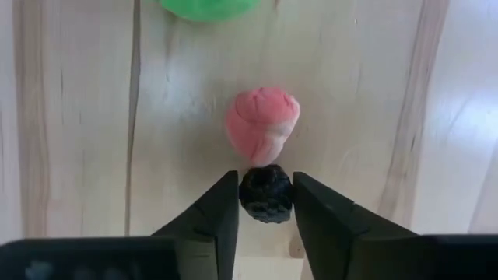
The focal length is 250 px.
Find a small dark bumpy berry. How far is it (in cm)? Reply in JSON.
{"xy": [264, 193], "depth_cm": 9.8}
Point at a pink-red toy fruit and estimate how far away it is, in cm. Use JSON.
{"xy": [262, 125], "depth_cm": 9.0}
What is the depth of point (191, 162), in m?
0.11
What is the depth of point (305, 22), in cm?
10.3
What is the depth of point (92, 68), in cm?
9.9
